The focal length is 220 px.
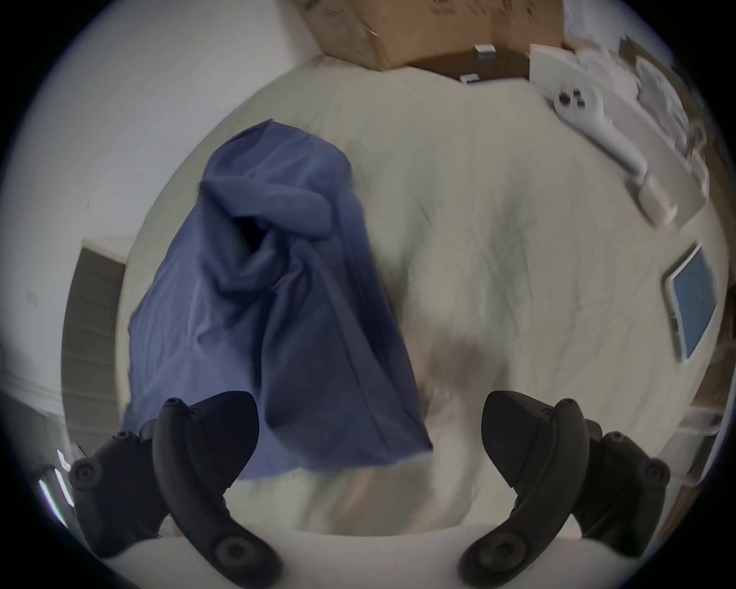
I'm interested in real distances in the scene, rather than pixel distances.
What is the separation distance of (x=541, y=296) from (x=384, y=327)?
9.5 centimetres

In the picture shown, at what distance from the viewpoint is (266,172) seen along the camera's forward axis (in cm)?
18.4

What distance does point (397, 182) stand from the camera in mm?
147

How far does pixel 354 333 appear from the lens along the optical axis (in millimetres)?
119

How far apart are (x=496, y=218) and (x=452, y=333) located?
0.258 ft

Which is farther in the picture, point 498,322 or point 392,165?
point 392,165

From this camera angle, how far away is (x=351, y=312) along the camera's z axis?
123 millimetres

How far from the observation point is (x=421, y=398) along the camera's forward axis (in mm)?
107

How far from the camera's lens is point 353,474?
0.345 ft

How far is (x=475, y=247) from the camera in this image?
0.119m

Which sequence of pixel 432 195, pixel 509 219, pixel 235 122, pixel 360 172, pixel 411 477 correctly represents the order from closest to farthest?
1. pixel 411 477
2. pixel 509 219
3. pixel 432 195
4. pixel 360 172
5. pixel 235 122

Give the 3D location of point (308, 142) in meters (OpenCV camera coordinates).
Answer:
(-0.059, -0.149, 0.175)

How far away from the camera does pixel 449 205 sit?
13.0 centimetres

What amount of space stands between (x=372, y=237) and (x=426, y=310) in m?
0.060

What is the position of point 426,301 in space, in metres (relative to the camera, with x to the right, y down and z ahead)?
(0.033, 0.004, 0.120)

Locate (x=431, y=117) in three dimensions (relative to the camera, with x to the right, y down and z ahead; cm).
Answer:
(6.1, -17.1, 15.9)

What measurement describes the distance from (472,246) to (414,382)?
0.281 feet

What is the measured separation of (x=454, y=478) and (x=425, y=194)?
180mm

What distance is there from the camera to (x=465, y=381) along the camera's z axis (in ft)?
0.336

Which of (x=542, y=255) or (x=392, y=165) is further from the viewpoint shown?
(x=392, y=165)

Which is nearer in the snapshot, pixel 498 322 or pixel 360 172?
pixel 498 322

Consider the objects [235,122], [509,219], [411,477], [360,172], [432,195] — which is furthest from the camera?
[235,122]

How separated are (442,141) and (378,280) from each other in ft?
0.438
